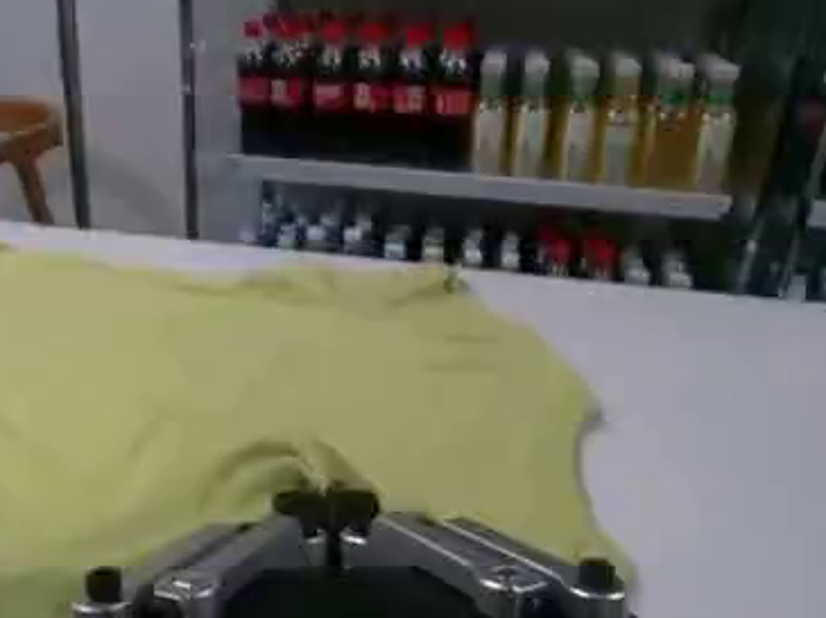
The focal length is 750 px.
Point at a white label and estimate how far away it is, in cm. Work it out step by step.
Position in the image: (528, 150)
Opposite edges: (524, 176), (532, 104)
Span in pixels = √((532 − 524)² + (176 − 104)²) = 72 px
Actual span ≈ 12.0 cm
Distance from the camera = focal length × actual span ÷ span in pixels = 750 × 12.0 ÷ 72 = 125.0 cm
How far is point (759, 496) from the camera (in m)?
0.361
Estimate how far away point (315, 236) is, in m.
1.435
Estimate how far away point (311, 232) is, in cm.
144.0
